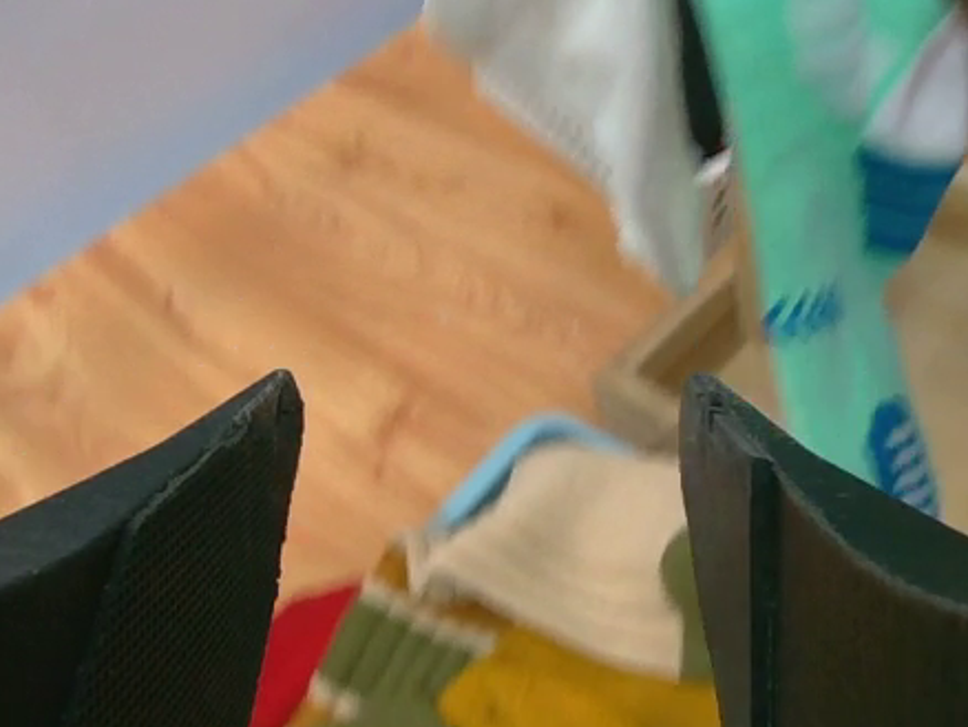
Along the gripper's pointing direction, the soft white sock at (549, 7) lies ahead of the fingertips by 0.121m.
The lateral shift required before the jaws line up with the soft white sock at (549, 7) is 0.010m right.
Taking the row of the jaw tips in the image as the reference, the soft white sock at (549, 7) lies above it.
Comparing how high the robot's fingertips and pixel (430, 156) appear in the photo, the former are lower.
